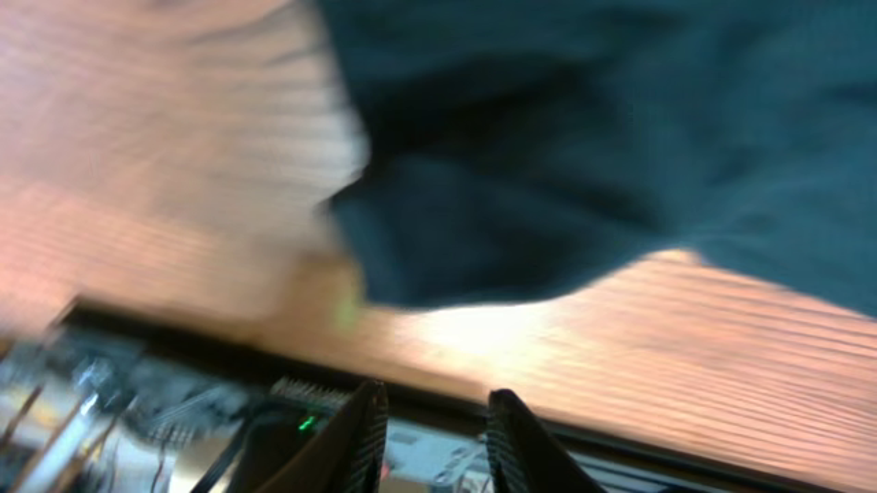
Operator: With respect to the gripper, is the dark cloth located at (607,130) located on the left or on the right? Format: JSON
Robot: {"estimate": "right"}
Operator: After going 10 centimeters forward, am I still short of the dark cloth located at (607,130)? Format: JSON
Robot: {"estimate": false}
